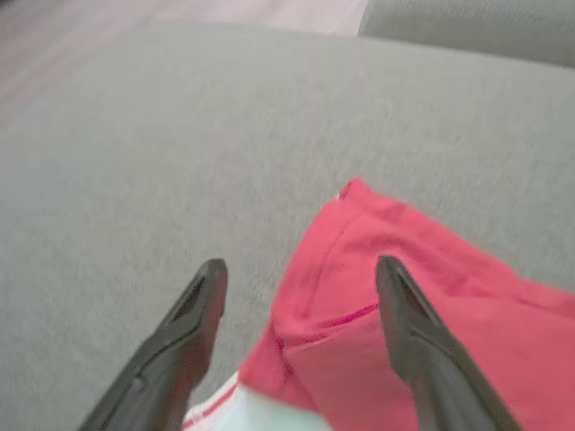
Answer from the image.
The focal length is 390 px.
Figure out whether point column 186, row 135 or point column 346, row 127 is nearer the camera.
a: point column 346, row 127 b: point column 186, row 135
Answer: a
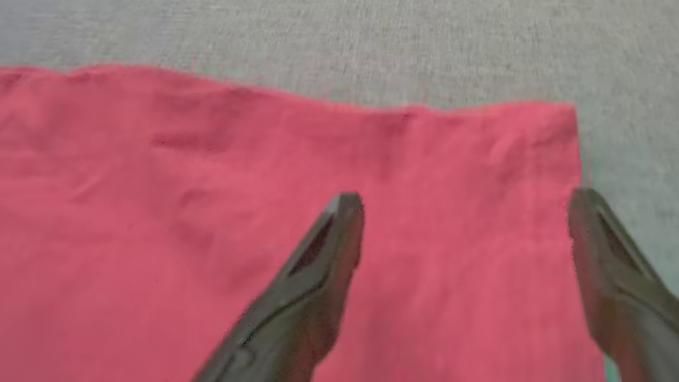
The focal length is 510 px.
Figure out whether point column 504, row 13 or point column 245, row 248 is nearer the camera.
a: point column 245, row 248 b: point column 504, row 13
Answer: a
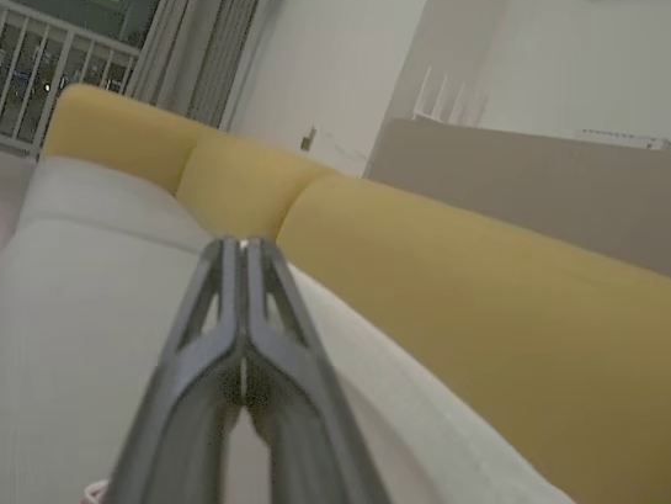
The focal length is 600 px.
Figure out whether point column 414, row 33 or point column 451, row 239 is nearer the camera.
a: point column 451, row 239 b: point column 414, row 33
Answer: a
